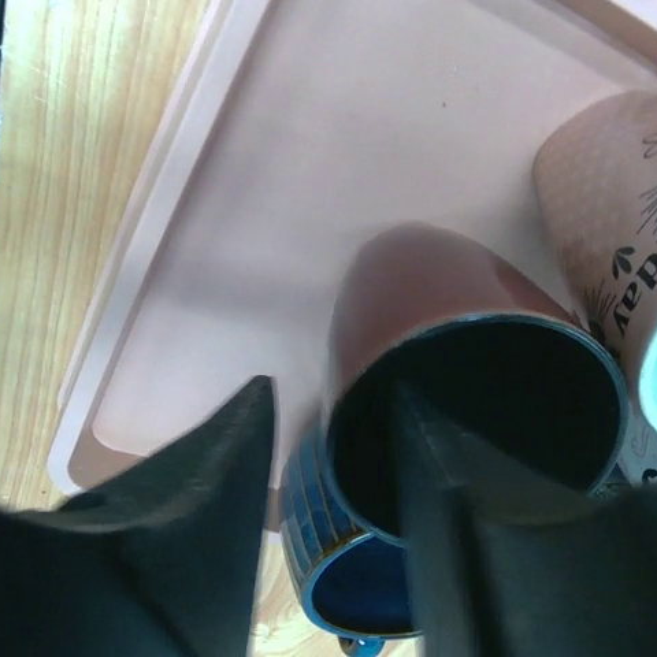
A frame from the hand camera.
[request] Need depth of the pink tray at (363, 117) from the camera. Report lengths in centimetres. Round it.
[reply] Approximately 17 cm
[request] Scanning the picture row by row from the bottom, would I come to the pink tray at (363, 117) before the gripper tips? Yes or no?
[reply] No
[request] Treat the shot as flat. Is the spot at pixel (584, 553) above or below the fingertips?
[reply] Below
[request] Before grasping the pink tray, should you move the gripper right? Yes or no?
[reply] Yes
